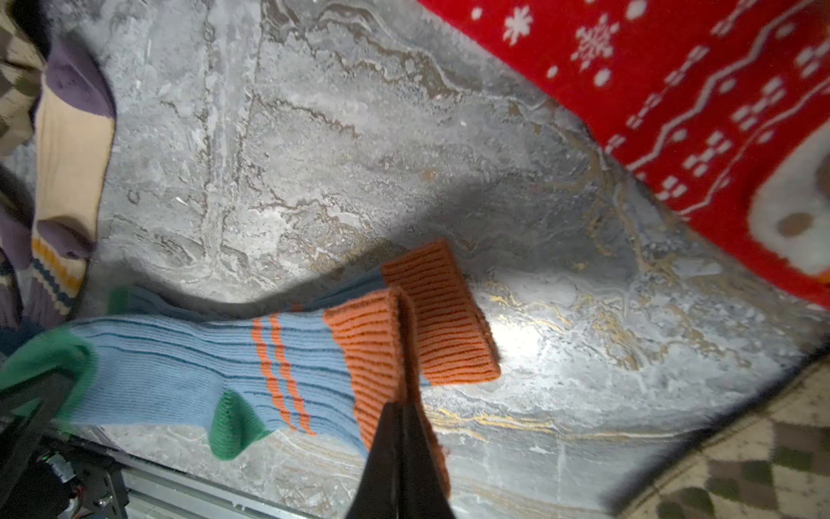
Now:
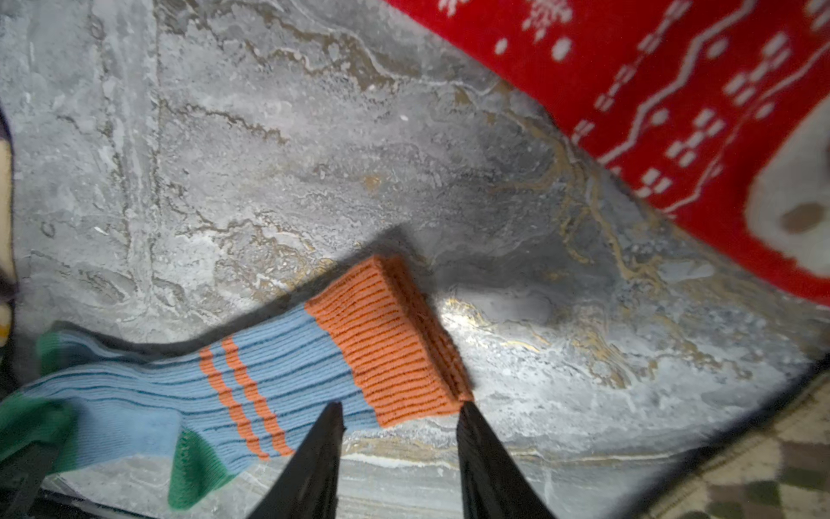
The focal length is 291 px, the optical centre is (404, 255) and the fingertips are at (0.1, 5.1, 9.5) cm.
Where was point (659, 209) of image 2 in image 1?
[675, 211]
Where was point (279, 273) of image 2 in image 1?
[336, 248]
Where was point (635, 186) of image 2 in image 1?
[656, 190]
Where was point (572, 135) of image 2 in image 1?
[606, 146]
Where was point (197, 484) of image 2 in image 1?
[240, 437]
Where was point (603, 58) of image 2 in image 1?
[635, 87]
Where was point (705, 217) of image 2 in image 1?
[714, 221]
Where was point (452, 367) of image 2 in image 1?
[485, 341]
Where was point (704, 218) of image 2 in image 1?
[713, 221]
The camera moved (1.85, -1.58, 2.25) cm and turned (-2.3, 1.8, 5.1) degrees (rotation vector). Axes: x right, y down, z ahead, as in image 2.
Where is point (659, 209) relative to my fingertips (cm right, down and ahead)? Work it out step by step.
Match in image 1: (675, 211)
Lens distortion: small
With the camera's turn undone = (675, 211) rotated by (2.3, -1.8, -5.1) degrees = (655, 177)
Shift in y = 177 - 209 = -32 px
Pixels from centre = 177 - 255 = -78 px
Depth = (focal length × move down - pixels from centre × move ahead) / shift = (291 × (-1.58) - (-78) × 2.25) / (-32) = (-459.78 - (-175.5)) / (-32) = -284.28 / (-32) = 8.9 cm
Right of the camera = (x - centre x) × depth / focal length = (659 - 404) × 8.9 / 291 = 7.8 cm
Down from the camera = (y - centre y) × depth / focal length = (209 - 255) × 8.9 / 291 = -1.4 cm
Offset = (right, down, depth) - fingertips = (7.8, -1.4, 8.9) - (0.1, 5.1, 9.5) = (7.7, -6.5, -0.6) cm
Between the fingers? no
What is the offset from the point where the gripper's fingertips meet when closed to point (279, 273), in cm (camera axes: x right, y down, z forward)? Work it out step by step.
Match in image 1: (336, 248)
Lens distortion: small
With the camera's turn undone = (336, 248) rotated by (2.3, -1.8, -5.1) degrees = (325, 243)
Shift in x = 325 - 279 = 46 px
Pixels from centre = 325 - 404 = -79 px
Depth = (focal length × move right - pixels from centre × move ahead) / shift = (291 × 1.85 - (-79) × 2.25) / 46 = (538.35 - (-177.75)) / 46 = 716.1 / 46 = 15.6 cm
Right of the camera = (x - centre x) × depth / focal length = (279 - 404) × 15.6 / 291 = -6.7 cm
Down from the camera = (y - centre y) × depth / focal length = (273 - 255) × 15.6 / 291 = 1.0 cm
Offset = (right, down, depth) - fingertips = (-6.7, 1.0, 15.6) - (0.1, 5.1, 9.5) = (-6.8, -4.1, 6.1) cm
Between the fingers? no
